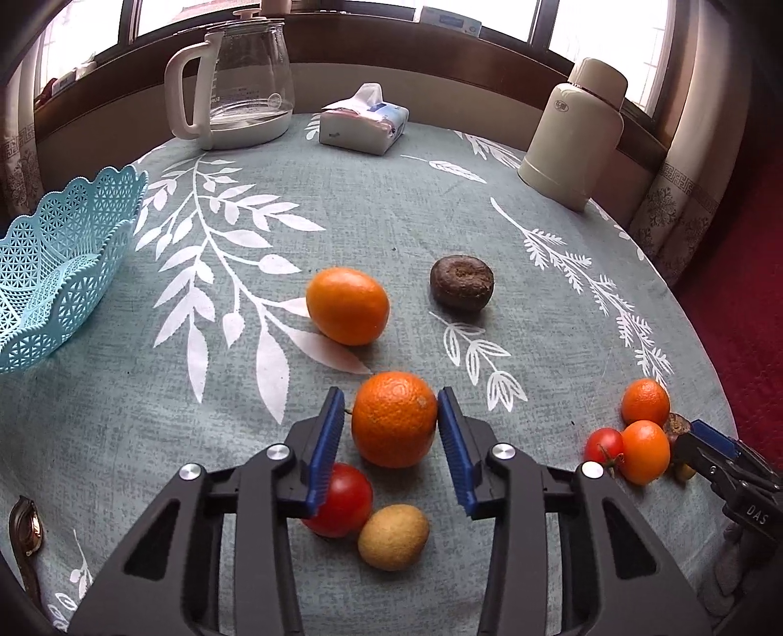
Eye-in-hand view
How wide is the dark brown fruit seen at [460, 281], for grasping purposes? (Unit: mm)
40

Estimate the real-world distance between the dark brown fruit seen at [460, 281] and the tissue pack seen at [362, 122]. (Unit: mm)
264

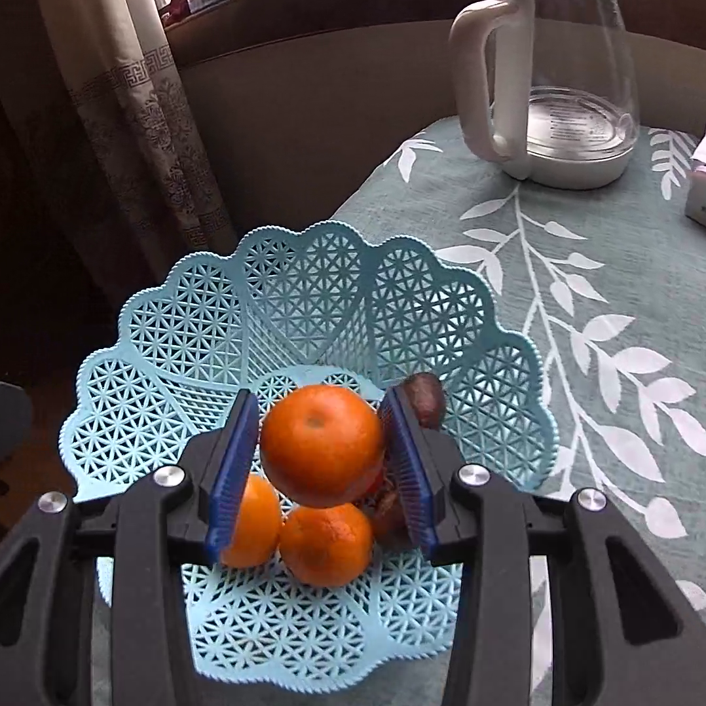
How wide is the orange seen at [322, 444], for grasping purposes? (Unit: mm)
34

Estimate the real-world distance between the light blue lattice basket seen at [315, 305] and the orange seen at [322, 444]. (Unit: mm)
134

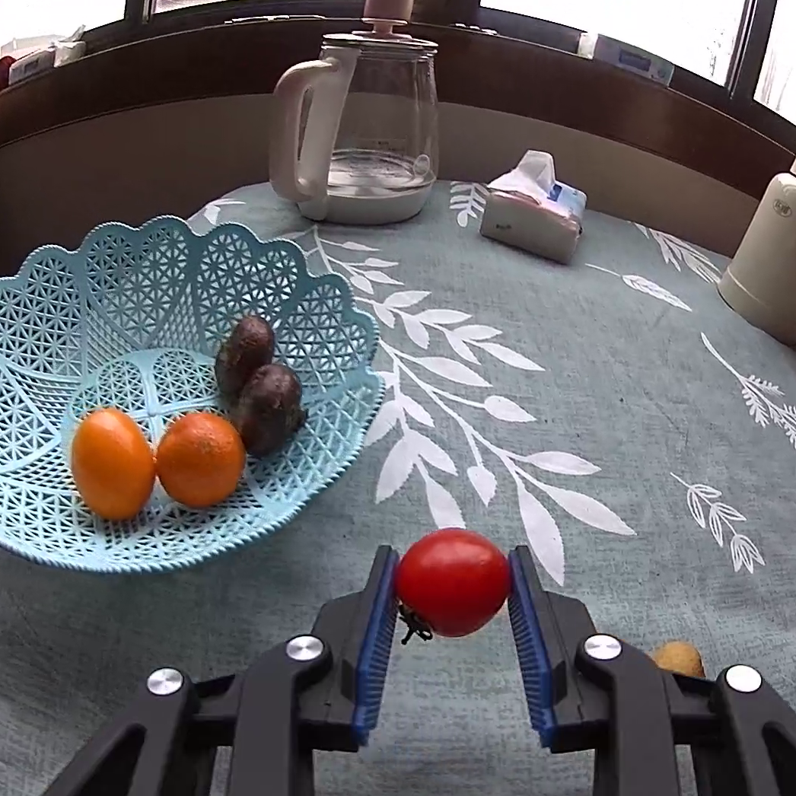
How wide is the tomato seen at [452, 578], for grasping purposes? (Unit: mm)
26

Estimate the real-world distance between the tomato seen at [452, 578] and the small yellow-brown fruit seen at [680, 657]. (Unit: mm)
112

